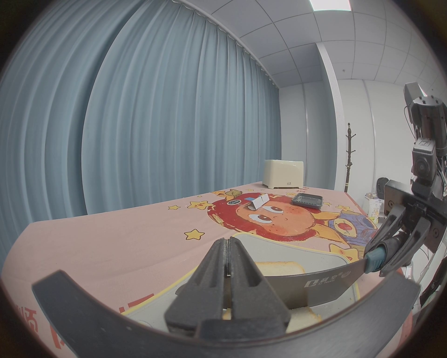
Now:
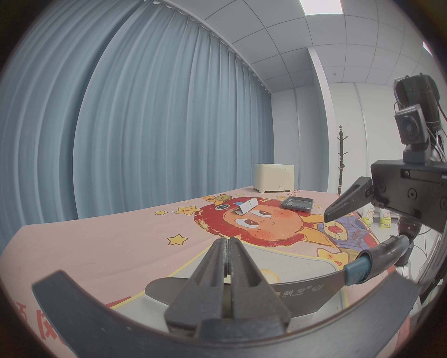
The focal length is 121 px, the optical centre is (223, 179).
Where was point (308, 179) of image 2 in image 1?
[315, 176]
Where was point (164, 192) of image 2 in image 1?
[173, 187]
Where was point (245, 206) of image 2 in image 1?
[257, 202]
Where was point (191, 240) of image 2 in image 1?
[208, 235]
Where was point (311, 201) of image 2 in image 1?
[321, 198]
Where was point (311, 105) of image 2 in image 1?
[320, 101]
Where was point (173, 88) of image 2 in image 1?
[181, 83]
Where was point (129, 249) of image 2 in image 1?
[146, 245]
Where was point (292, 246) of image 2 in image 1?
[306, 241]
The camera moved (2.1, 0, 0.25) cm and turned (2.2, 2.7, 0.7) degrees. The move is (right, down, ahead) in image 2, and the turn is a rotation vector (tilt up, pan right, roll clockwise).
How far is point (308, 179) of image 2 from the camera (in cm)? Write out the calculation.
Same point in image 1: (315, 176)
Lens distortion: too large to triangulate
Estimated depth ≈ 221.0 cm
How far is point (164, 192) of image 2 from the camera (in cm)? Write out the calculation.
Same point in image 1: (173, 187)
Lens distortion: small
With the camera's turn undone = (173, 187) rotated by (-2.2, -2.7, -0.7) degrees = (166, 193)
Disparity in x = 166 - 164 = 2 px, too small to triangulate
Estimated depth ≈ 87.2 cm
